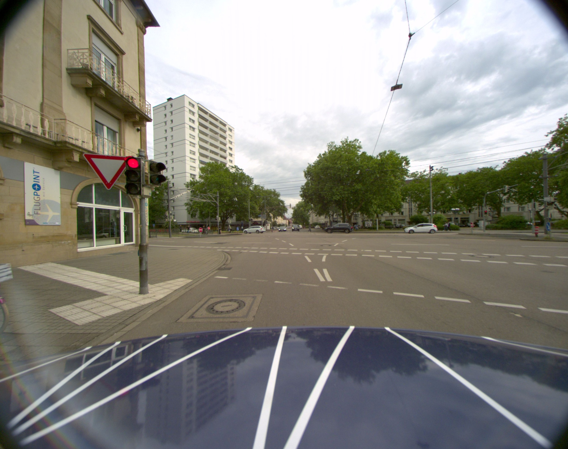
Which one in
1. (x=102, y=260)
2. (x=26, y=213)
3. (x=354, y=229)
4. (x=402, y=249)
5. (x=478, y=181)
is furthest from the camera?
(x=478, y=181)

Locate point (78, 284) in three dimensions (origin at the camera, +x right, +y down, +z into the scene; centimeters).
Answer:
(-579, 161, 560)

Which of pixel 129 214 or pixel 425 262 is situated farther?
pixel 129 214

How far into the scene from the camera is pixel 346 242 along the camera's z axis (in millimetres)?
16937

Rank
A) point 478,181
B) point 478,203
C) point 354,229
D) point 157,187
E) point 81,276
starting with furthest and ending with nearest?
point 478,203, point 478,181, point 354,229, point 81,276, point 157,187

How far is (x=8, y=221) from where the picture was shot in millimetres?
6560

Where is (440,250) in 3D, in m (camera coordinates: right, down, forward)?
(8.73, 1.32, 11.23)

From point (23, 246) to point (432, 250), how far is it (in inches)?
706

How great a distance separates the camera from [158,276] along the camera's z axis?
664 centimetres

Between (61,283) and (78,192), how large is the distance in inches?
207

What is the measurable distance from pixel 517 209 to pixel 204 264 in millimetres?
103373

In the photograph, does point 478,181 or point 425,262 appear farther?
point 478,181

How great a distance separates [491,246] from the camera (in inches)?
470

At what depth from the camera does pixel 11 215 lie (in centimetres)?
664

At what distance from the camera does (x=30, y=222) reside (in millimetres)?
7125

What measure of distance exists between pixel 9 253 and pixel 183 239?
1802 centimetres

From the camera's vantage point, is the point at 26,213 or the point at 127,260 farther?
the point at 127,260

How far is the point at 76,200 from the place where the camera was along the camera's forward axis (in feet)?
28.8

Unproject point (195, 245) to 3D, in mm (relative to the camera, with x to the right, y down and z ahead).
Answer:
(-8084, 1707, 18041)

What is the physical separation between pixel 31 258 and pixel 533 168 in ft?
255

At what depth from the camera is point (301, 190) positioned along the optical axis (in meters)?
43.8

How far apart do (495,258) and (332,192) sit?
1234 inches

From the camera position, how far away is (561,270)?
21.3 ft
